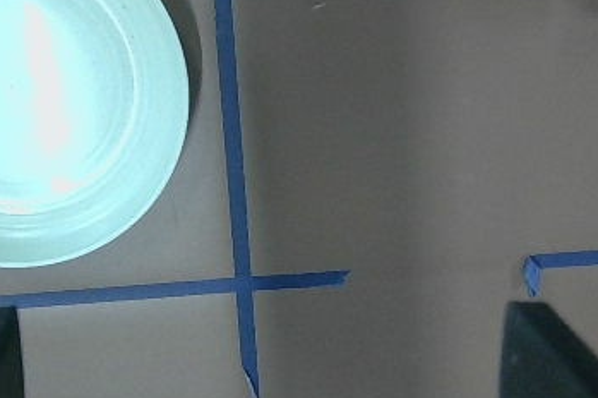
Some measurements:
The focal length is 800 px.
Prompt: How far does the hand have to reach forward to get level with the plate at (x=0, y=79)? Answer in centimeters. Format: JSON
Response: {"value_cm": 28.1}

Prompt: Relative to my fingertips, how far to the side is the plate at (x=0, y=79)? Answer in centimeters. Format: JSON Use signs: + is left.
Response: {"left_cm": 12.7}

